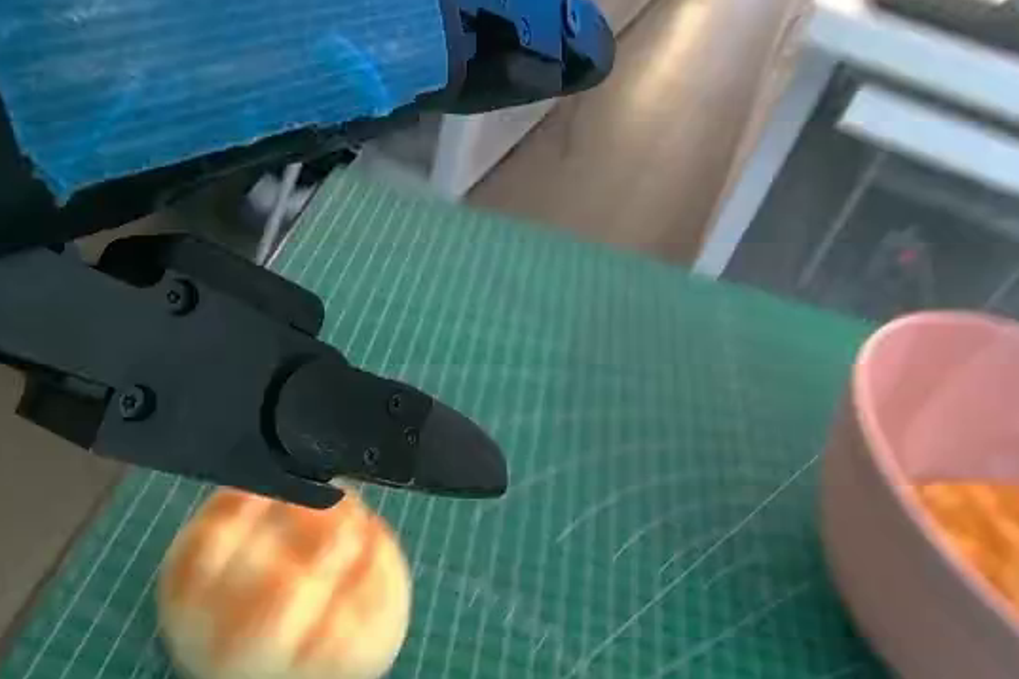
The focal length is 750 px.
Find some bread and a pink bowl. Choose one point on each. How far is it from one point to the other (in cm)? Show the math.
Bread: at (281, 596), depth ~ 21.1 cm
Pink bowl: at (959, 397), depth ~ 32.7 cm
Gap across the image ~ 27.4 cm
Depth gap = 32.7 - 21.1 = 11.6 cm
Distance = sqrt(gap across the image**2 + depth gap**2) = sqrt(27.4**2 + 11.6**2) = 29.8 cm
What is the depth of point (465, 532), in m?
0.29
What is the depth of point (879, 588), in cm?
23.8
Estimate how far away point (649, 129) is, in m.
2.00
